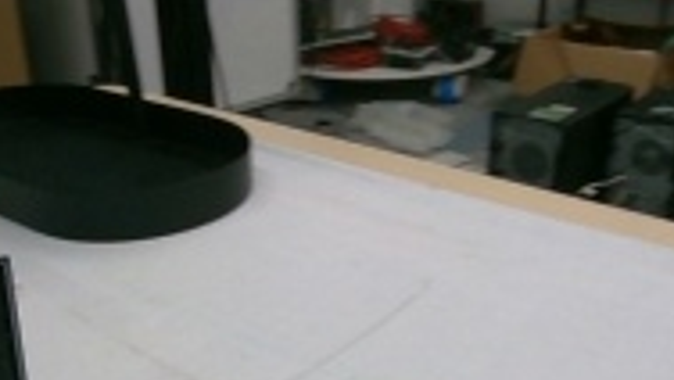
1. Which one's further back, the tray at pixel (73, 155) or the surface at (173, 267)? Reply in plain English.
Looking at the tray at pixel (73, 155) and the surface at (173, 267), the one further back is the tray at pixel (73, 155).
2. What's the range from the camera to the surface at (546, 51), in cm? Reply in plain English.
The camera sees the surface at (546, 51) at a depth of 273.2cm.
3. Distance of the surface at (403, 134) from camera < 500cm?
Yes
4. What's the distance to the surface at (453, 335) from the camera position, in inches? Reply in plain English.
Along the camera's viewing axis, the surface at (453, 335) is 13.5in out.
